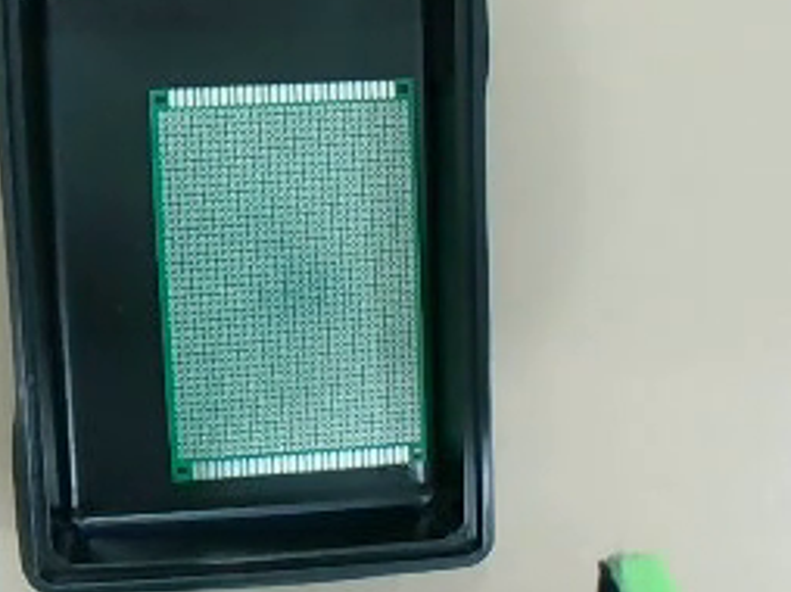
Question: The green board located at column 284, row 179: how wide? Reply in plain English.
Answer: Best guess: 7.9 centimetres.

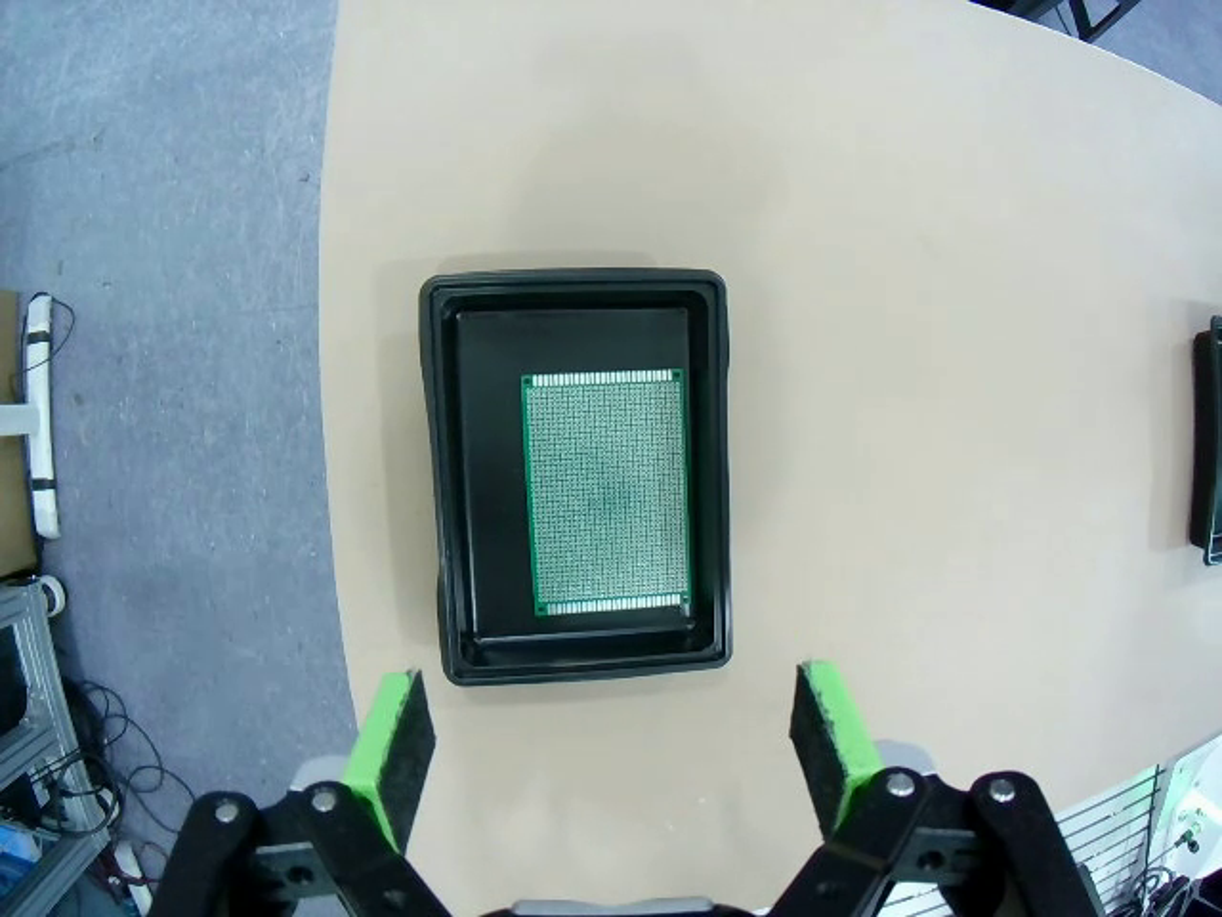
Question: The black tray located at column 493, row 329: how wide? Reply in plain English.
Answer: Best guess: 13.4 centimetres.

